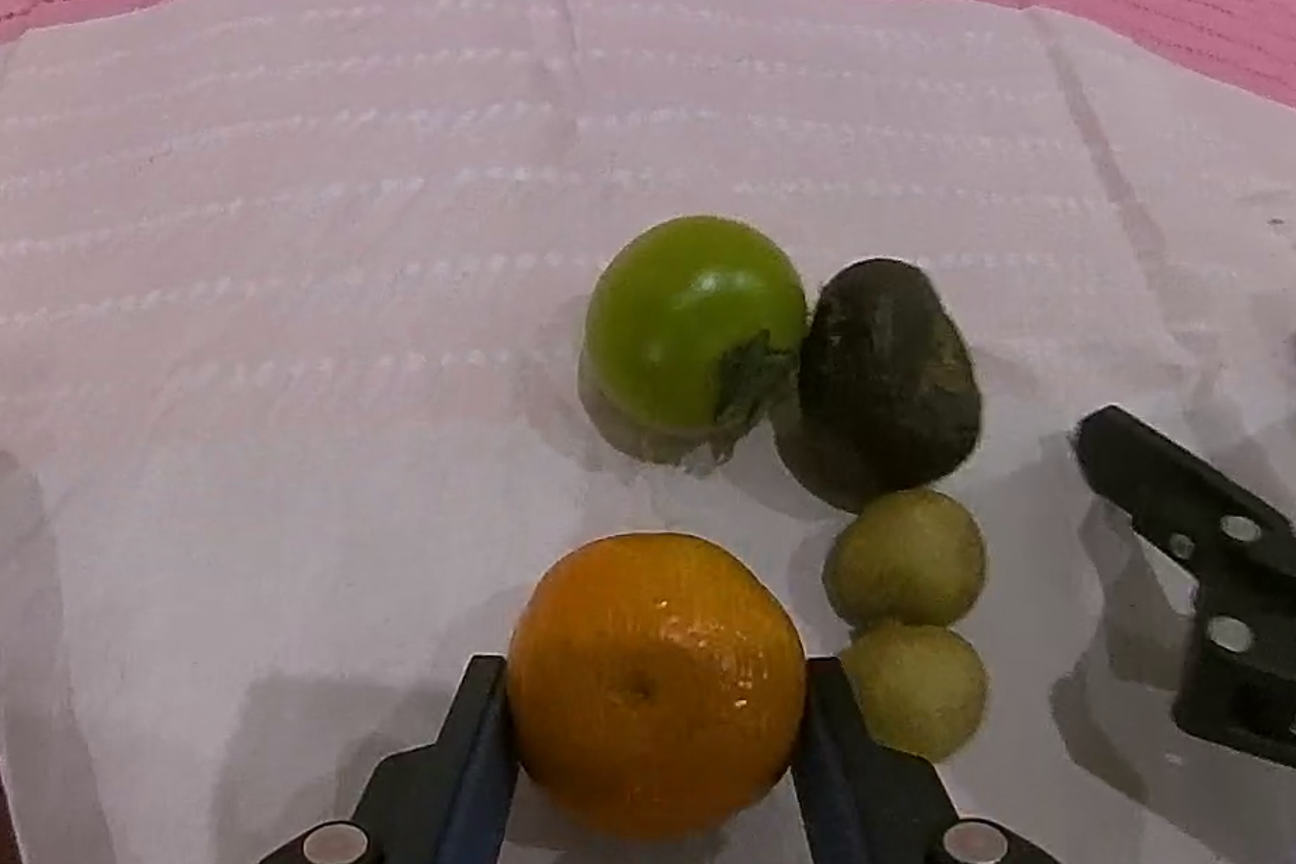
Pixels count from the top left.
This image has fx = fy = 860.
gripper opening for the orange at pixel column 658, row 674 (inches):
1.5
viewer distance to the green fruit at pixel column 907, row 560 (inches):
5.2
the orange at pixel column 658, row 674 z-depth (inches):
3.9
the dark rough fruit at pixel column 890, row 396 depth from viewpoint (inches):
5.3
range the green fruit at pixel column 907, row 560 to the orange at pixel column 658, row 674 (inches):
2.1
